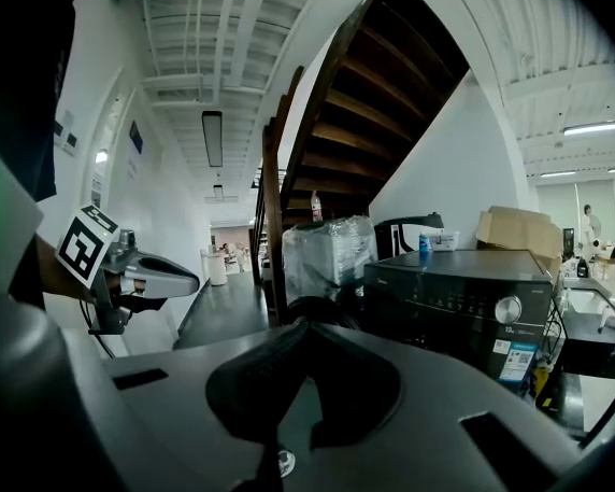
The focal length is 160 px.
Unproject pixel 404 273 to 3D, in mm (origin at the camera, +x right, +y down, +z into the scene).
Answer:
(305, 89, 463)

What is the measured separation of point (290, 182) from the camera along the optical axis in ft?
4.833

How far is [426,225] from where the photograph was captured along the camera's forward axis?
1162 millimetres

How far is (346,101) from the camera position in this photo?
984mm

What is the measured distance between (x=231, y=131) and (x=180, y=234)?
1.663m

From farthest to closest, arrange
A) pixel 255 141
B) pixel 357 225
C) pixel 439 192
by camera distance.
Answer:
pixel 255 141 → pixel 439 192 → pixel 357 225

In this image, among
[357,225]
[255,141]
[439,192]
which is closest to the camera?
[357,225]

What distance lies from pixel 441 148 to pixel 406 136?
0.379 metres

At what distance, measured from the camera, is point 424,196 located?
4.856ft

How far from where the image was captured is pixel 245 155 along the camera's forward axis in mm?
2643

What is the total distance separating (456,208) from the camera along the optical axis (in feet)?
3.990

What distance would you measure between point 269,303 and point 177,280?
2.047 m

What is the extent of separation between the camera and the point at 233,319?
192.8 cm

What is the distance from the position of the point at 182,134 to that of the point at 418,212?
3.137 m

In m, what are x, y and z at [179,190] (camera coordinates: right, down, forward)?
(-1.975, -0.854, 2.048)

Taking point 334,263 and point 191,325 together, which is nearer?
point 334,263

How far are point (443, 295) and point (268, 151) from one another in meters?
1.978

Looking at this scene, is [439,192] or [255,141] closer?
[439,192]

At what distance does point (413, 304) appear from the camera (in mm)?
431

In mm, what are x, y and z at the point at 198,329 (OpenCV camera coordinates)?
(-1305, 1006, 1613)

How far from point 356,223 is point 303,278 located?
502 millimetres

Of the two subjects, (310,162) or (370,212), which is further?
(370,212)

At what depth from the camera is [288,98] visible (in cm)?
115.0
